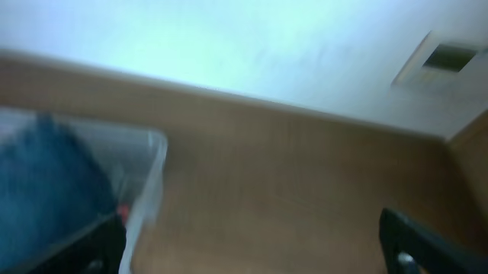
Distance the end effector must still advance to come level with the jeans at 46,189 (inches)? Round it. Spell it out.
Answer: seven inches
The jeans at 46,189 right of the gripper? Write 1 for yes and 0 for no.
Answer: 0
